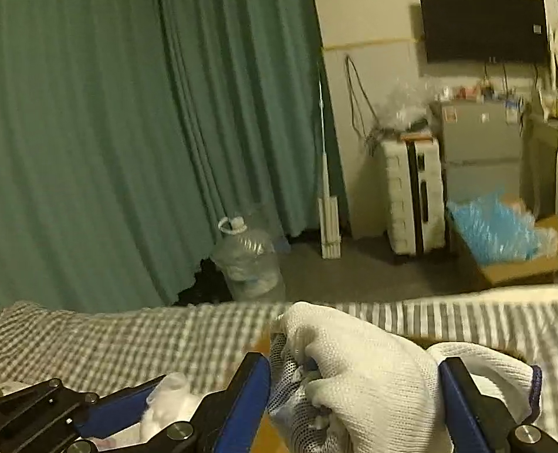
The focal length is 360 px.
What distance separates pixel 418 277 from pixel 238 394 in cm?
172.1

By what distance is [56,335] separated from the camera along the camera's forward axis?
2.010 ft

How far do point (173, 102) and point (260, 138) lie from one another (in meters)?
0.599

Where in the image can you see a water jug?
(246, 262)

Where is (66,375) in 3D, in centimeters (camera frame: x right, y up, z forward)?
(-36.5, -22.5, 48.6)

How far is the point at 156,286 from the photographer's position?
70.19 inches

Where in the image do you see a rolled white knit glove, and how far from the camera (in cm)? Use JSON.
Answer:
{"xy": [378, 420], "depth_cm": 8.9}

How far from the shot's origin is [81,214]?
132.6cm

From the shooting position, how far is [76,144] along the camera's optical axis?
1314 millimetres

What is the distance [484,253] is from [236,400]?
1.409 metres

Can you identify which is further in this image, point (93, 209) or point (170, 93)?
point (170, 93)

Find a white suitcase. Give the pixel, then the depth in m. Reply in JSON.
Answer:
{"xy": [413, 194], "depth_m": 1.607}

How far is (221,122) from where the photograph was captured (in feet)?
6.982

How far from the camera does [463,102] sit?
1448mm

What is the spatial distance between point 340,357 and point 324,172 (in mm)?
1993

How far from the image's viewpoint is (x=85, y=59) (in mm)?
1333

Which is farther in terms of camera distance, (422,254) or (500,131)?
(422,254)

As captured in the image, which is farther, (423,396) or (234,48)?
(234,48)

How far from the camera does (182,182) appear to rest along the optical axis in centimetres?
209.8

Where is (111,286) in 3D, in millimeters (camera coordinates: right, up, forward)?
(-740, -233, 1445)
